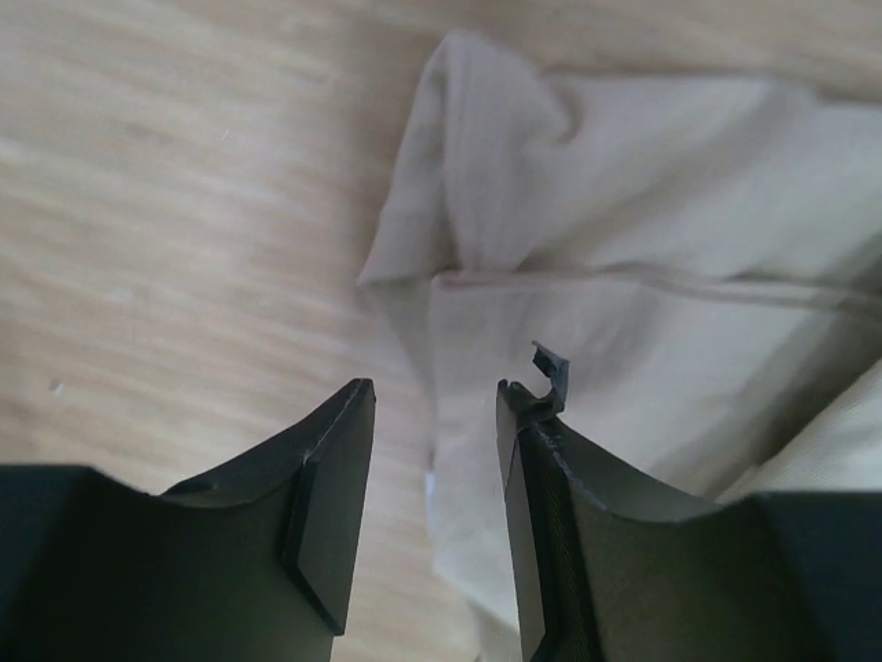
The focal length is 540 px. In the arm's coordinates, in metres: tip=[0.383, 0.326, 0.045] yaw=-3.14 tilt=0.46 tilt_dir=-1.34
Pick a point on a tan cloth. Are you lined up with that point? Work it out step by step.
Tan cloth: at (671, 231)
Going straight down, the gripper lands at: (441, 363)
Offset right in the picture ≈ 0.062 m
Offset up in the picture ≈ 0.043 m
Picture right, in the arm's axes = (cos(yaw), sin(yaw)) = (cos(-3.14), sin(-3.14)) = (-1.000, -0.002)
Picture up, in the arm's axes = (-sin(yaw), cos(yaw)) = (0.002, -1.000)
Move = offset right · picture right + offset up · picture up = 0.062 · (-1.000, -0.002) + 0.043 · (0.002, -1.000) = (-0.062, -0.043) m
Target = tip + move = (0.383, 0.326) + (-0.062, -0.043) = (0.321, 0.283) m
Distance to move = √((-0.062)² + (-0.043)²) = 0.075 m
Lined up (within 0.02 m)? 0.075 ≥ 0.02, so no
